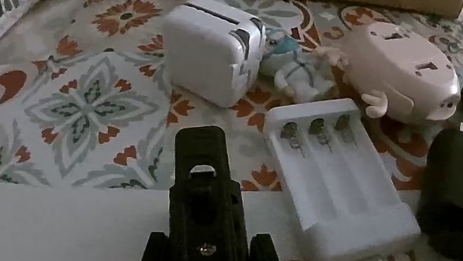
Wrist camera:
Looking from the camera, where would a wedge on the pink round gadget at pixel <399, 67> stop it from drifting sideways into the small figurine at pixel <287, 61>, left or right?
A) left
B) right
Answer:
A) left
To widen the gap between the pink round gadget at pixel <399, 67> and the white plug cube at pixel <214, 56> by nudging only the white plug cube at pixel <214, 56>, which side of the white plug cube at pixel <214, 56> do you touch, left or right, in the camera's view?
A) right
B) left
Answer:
A) right
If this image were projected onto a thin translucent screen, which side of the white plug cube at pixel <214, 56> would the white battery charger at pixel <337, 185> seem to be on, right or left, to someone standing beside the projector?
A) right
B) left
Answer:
A) right
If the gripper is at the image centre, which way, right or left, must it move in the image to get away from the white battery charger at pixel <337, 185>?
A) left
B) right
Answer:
A) left
